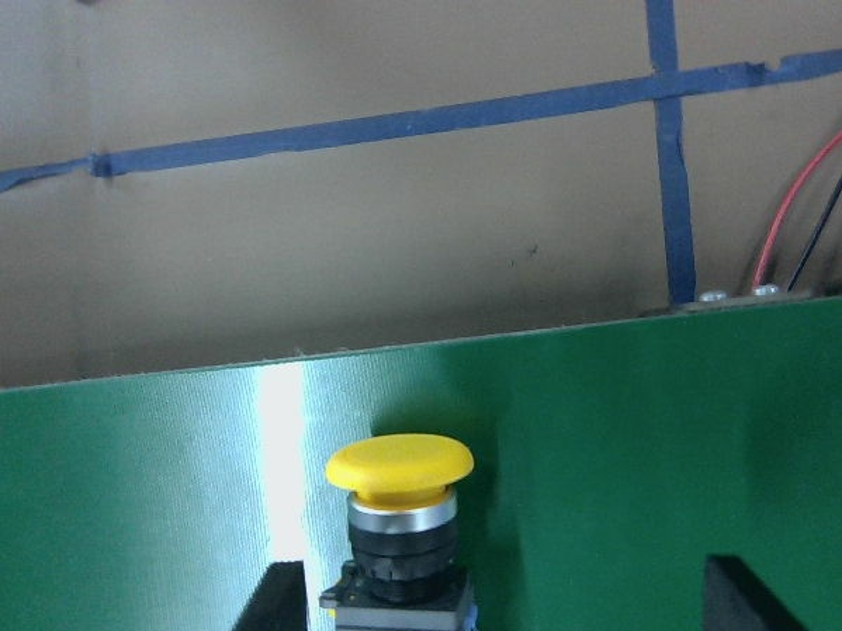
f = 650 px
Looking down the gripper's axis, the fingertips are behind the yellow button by 1.2 cm.
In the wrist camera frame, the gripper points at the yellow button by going up.
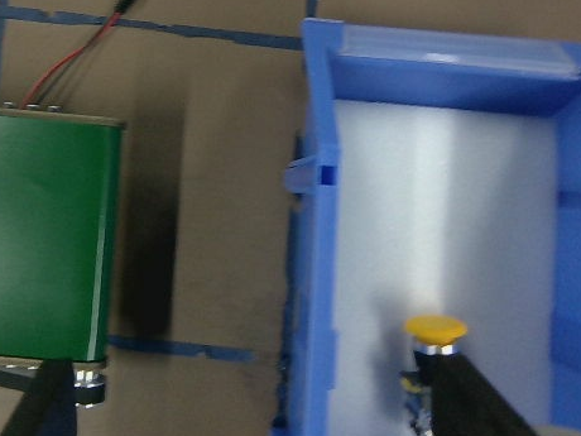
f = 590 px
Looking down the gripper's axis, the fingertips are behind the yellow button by 21.4 cm.
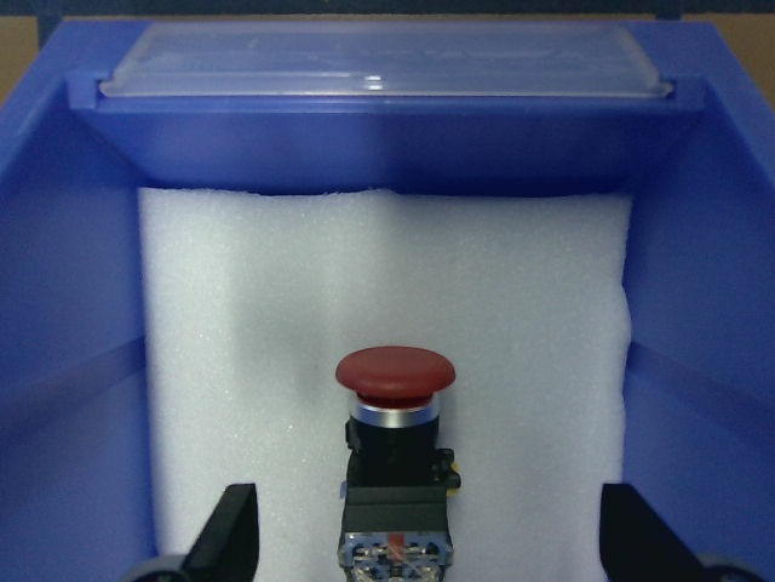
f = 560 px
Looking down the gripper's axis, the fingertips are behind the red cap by 1.2 cm.
